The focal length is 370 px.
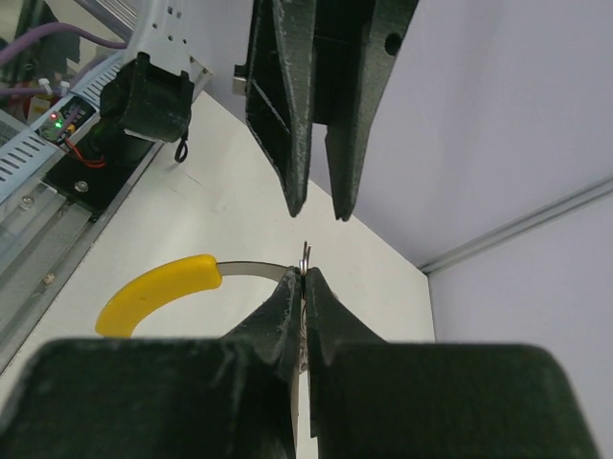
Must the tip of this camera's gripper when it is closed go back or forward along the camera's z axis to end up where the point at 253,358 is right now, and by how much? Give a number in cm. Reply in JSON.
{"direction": "back", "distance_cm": 11.2}

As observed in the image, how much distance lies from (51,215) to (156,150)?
18.2 cm

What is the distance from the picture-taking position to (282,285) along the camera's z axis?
0.122m

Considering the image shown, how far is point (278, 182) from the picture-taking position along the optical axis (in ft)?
2.334

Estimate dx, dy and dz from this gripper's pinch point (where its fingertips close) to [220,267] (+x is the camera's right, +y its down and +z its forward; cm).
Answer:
(-3.4, -0.3, 0.2)

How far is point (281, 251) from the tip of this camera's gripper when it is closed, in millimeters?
479

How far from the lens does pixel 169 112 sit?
1.328 ft

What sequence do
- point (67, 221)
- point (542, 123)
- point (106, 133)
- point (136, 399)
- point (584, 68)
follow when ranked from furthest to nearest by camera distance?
1. point (542, 123)
2. point (584, 68)
3. point (106, 133)
4. point (67, 221)
5. point (136, 399)

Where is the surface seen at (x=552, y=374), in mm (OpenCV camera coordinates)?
(22, 13, 33)

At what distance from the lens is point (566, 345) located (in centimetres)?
67.0

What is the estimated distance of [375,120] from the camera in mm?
742

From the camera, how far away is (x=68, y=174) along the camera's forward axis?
0.425m

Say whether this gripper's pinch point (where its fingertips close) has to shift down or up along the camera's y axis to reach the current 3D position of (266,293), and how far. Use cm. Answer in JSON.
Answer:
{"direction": "down", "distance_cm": 7.4}

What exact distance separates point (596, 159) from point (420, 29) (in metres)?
0.453

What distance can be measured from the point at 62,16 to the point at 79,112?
0.226 metres

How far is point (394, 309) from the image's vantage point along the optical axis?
2.592ft

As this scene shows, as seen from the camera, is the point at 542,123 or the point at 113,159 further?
the point at 542,123

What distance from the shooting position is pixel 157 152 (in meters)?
0.538

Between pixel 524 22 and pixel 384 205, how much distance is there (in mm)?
440

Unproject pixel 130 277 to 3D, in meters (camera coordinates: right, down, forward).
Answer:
(-0.203, 0.052, 0.424)

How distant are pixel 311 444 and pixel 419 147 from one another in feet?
2.512

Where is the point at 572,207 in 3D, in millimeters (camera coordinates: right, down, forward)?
(577, -53, 805)

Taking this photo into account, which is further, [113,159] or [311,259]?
[311,259]

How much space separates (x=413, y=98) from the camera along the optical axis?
699 mm

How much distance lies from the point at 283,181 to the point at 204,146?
479 millimetres

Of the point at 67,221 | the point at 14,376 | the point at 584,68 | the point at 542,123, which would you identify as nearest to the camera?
the point at 14,376

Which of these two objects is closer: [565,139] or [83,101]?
[83,101]
